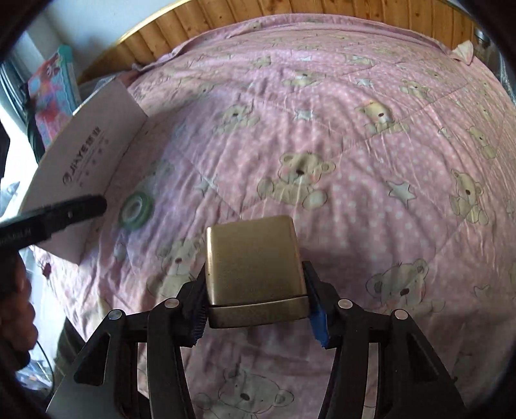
In reality, the small gold box is 1.8 inches wide.
The range from the camera to the tape roll is 8.2 inches.
